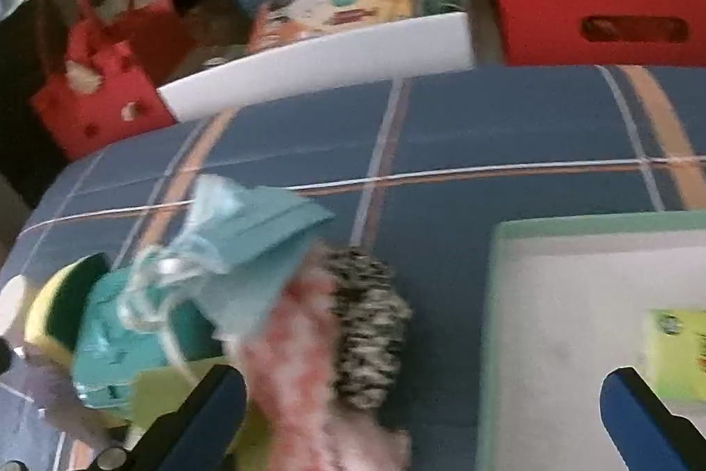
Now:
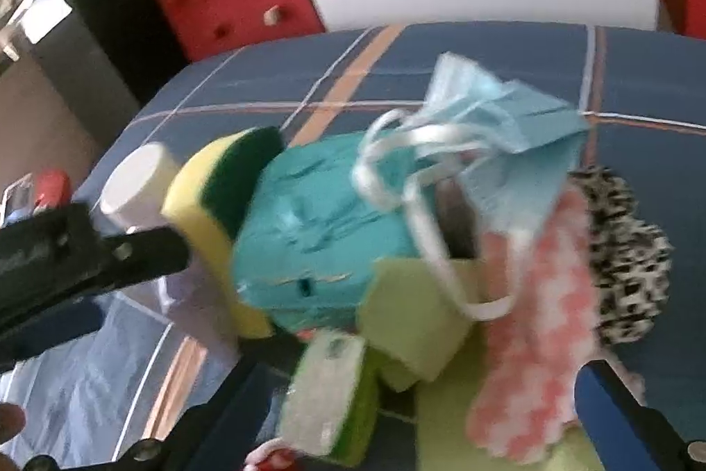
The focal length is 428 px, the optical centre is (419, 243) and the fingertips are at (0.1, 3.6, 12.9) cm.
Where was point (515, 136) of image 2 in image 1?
[216, 261]
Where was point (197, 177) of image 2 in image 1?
[41, 311]
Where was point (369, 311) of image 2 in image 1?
[135, 412]
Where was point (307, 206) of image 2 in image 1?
[110, 328]
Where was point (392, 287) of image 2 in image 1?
[149, 391]
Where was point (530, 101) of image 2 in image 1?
[250, 216]
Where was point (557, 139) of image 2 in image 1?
[270, 247]
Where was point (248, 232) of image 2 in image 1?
[79, 350]
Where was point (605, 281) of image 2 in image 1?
[344, 356]
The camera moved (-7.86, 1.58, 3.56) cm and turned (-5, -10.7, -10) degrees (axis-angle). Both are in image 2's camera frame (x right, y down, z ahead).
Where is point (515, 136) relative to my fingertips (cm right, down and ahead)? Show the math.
In image 1: (216, 261)
Lens distortion: too large to triangulate
Depth ≈ 13.1 cm
Right of the camera ≈ 3.1 cm
Down from the camera ≈ -3.4 cm
Offset = (right, down, depth) − fingertips = (3.1, -3.4, 13.1) − (0.1, 3.6, 12.9) = (3.0, -7.0, 0.2) cm
Would closing now pinch that exact spot? no
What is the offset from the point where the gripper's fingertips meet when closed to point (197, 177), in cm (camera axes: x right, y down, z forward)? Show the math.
In image 1: (41, 311)
Lens distortion: too large to triangulate
Depth ≈ 16.4 cm
Right of the camera ≈ -9.5 cm
Down from the camera ≈ -2.8 cm
Offset = (right, down, depth) − fingertips = (-9.5, -2.8, 16.4) − (0.1, 3.6, 12.9) = (-9.6, -6.4, 3.5) cm
Would closing now pinch that exact spot? no
